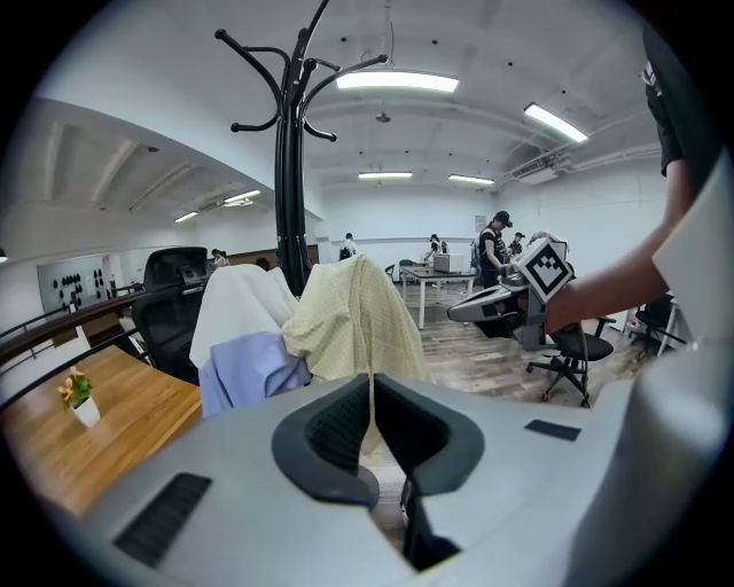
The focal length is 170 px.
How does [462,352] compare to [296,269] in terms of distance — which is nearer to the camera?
[296,269]

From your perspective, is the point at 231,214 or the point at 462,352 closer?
the point at 462,352

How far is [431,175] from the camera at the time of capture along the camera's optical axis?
4.066 m

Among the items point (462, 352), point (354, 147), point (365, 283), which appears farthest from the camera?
point (354, 147)

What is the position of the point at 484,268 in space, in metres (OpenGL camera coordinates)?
(1.597, 0.346, -2.081)

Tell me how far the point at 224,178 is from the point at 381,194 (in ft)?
14.203

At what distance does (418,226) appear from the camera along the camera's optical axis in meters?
4.827

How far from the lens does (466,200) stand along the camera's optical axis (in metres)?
4.476

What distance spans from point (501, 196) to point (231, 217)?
855.0 centimetres

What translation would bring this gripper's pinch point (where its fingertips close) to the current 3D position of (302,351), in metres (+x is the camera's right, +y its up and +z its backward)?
(-0.092, -0.021, -0.100)

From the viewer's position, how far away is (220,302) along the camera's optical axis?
18.5 centimetres

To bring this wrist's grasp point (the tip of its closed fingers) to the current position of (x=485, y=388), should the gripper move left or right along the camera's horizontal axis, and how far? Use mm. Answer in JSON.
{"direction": "right", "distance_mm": 949}

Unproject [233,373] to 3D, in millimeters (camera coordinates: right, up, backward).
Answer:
(-164, -97, -170)

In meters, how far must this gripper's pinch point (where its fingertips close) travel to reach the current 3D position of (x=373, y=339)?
0.179

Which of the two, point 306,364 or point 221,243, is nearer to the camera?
point 306,364

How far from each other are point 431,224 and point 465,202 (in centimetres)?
130.4

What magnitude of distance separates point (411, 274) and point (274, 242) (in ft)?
14.597

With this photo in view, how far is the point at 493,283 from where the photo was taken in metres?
2.061

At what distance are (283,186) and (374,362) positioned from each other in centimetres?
35.3

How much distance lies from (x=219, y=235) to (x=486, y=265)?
7503 millimetres

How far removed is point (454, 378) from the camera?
1304 millimetres

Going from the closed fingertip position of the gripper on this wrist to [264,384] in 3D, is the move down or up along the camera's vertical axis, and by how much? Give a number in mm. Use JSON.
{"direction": "down", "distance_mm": 52}

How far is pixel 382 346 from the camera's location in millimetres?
292

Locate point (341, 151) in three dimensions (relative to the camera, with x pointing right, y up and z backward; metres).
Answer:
(-0.575, 3.152, -3.166)

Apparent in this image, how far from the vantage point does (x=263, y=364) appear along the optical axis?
0.580ft

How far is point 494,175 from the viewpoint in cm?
342.2

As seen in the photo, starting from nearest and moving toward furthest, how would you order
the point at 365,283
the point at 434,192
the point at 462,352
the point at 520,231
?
1. the point at 365,283
2. the point at 462,352
3. the point at 520,231
4. the point at 434,192
